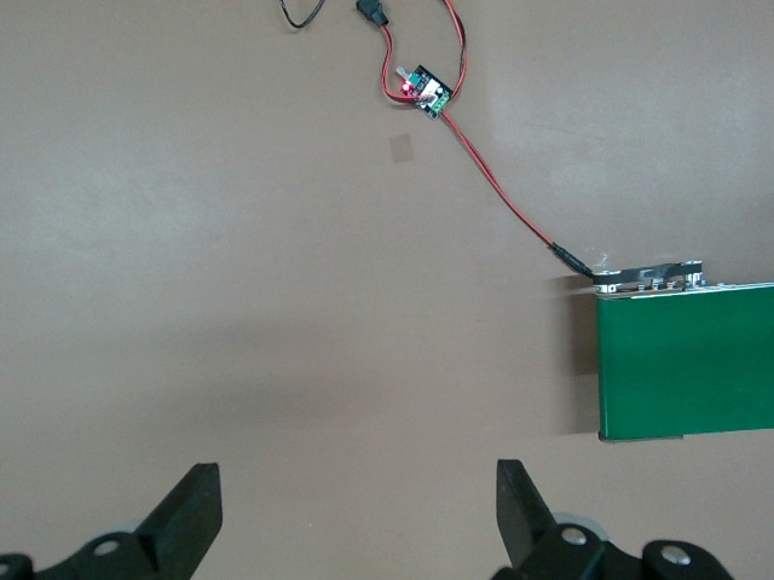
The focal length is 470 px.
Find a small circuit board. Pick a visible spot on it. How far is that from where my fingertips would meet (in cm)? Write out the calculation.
Where the fingertips would meet: pixel (361, 472), depth ≈ 16.4 cm
Small circuit board: pixel (420, 83), depth ≈ 50.5 cm
Forward = object depth - fingertip depth = 50.5 - 16.4 = 34.1 cm
Right of the fingertips ≈ 4.2 cm
Down from the fingertips ≈ -29.1 cm
Straight-line distance = √(forward² + right² + down²) = √(34.1² + 4.2² + (-29.1)²) = 45.0 cm
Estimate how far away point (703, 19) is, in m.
0.492
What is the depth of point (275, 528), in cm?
58.7
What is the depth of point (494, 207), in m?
0.526
